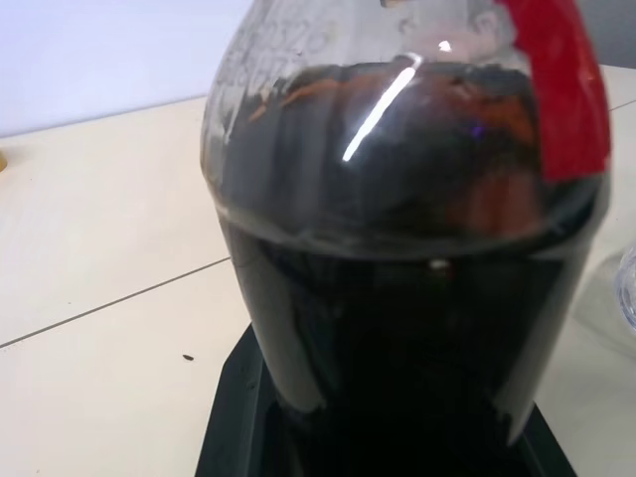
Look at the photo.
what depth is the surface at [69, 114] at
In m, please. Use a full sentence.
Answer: The surface at [69, 114] lies at roughly 0.480 metres from the camera.
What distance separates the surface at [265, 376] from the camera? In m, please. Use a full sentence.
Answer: The range from the camera to the surface at [265, 376] is 0.067 metres.
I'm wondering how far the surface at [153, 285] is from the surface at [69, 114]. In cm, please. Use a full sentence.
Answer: The distance from the surface at [69, 114] to the surface at [153, 285] is 38.4 centimetres.
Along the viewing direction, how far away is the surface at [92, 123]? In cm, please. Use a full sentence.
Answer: The distance between the lens and the surface at [92, 123] is 48.5 centimetres.
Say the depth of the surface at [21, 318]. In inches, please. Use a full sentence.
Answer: The estimated depth of the surface at [21, 318] from the camera is 8.2 inches.
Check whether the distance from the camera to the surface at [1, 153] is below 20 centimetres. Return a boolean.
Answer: False
